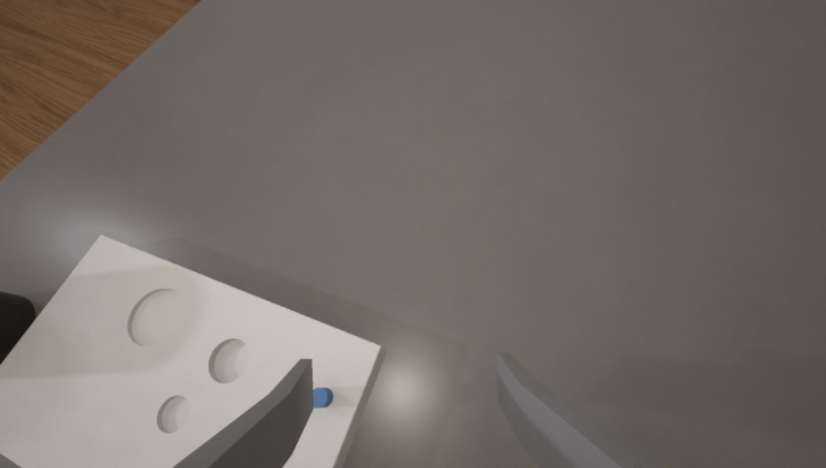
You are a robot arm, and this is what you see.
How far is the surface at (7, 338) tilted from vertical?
0 deg

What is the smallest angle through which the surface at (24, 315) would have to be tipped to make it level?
90 deg

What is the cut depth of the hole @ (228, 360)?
0.005 meters

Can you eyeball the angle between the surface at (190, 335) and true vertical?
90 deg

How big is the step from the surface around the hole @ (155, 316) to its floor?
0.003 meters

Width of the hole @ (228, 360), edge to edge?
0.023 meters

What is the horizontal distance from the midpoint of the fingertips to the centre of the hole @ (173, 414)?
0.123 meters

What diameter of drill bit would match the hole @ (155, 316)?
0.033 meters

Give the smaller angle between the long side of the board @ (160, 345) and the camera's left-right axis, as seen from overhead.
21 deg

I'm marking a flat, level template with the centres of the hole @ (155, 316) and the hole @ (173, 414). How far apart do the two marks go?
0.056 meters

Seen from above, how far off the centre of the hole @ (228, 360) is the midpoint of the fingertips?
0.099 meters

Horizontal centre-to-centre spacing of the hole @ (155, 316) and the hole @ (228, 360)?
0.056 meters

